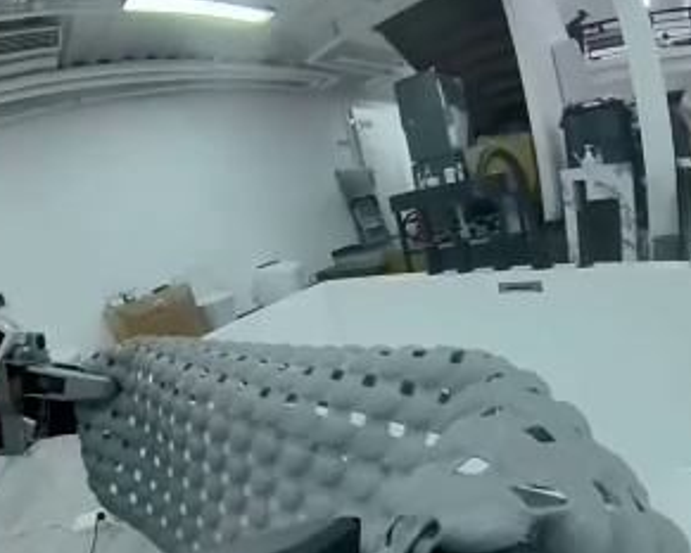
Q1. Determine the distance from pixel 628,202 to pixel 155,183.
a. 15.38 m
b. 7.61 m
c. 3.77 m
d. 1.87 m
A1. c. 3.77 m

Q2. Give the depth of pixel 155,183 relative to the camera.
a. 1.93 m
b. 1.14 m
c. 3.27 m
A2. c. 3.27 m

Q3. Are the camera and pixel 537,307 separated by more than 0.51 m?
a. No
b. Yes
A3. b. Yes

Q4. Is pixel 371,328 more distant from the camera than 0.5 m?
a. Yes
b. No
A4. a. Yes

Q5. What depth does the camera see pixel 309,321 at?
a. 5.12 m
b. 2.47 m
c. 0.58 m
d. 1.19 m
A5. d. 1.19 m

